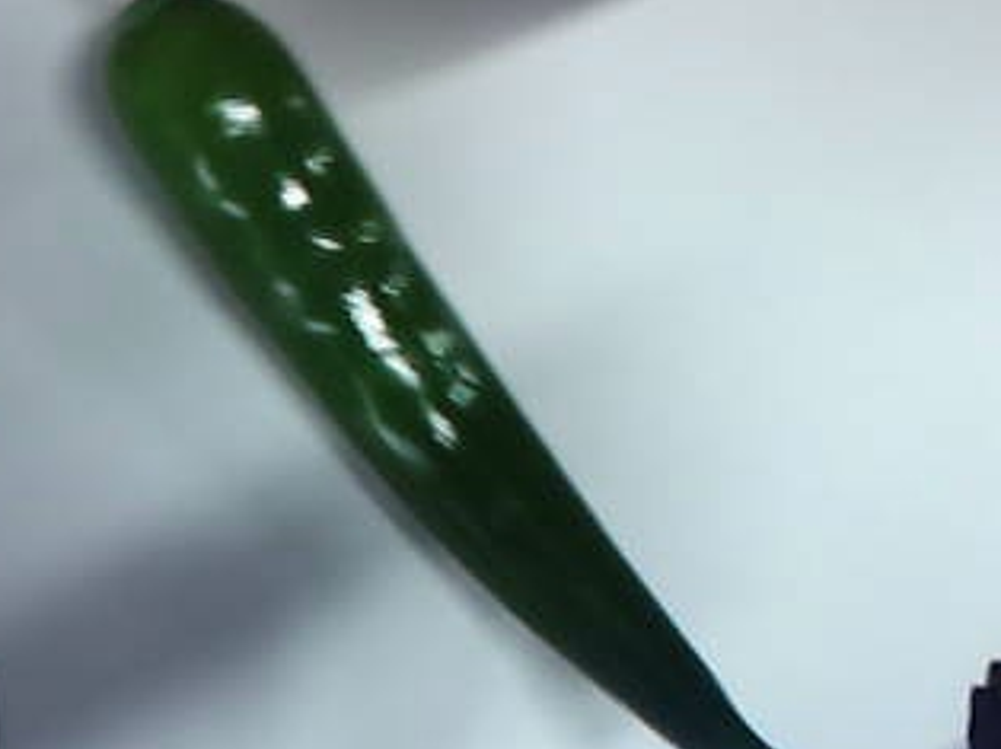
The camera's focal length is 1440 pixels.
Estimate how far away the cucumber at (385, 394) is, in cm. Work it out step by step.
Real span ≈ 2.8 cm
Edge pixels: (333, 432), (471, 335)
Span in pixels = √((471 − 333)² + (432 − 335)²) = 169 px
Depth = focal length × real span ÷ span in pixels = 1440 × 2.8 ÷ 169 = 23.9 cm
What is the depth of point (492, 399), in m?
0.237
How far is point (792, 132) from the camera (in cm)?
29.5
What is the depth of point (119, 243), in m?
0.246
